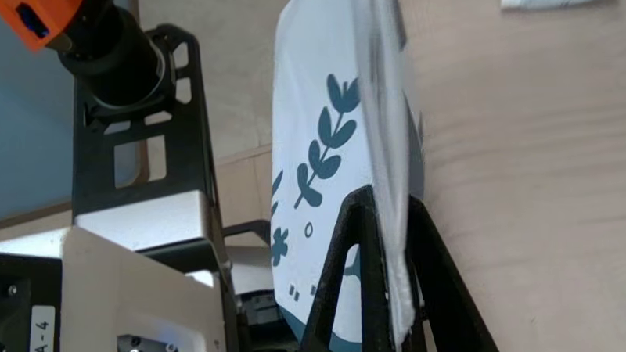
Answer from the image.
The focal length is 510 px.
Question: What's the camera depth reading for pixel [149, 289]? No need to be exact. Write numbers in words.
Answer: thirty-five centimetres

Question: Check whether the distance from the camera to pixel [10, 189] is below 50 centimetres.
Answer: nope

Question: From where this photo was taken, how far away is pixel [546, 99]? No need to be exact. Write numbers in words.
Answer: thirty-one centimetres

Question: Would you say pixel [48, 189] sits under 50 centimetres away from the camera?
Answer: nope

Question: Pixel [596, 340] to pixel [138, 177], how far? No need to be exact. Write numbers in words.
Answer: forty-eight centimetres

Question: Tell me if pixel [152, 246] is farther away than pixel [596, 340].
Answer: yep

